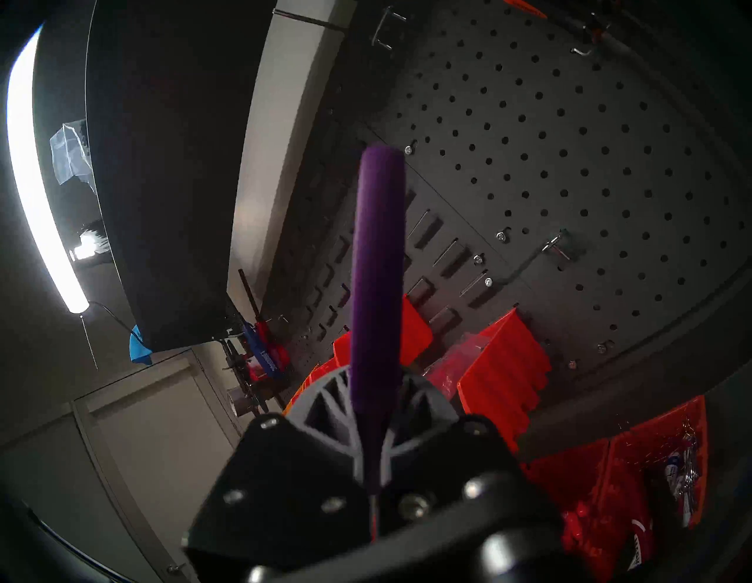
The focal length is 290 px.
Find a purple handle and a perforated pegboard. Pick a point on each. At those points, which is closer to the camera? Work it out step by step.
Purple handle: pixel (377, 264), depth ≈ 7.3 cm
Perforated pegboard: pixel (570, 162), depth ≈ 22.9 cm
Depths: 7.3 < 22.9
Answer: purple handle
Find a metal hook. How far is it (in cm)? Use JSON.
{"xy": [554, 245], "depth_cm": 25.7}
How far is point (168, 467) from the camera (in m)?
1.81
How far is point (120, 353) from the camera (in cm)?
208.7
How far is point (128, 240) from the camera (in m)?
0.56
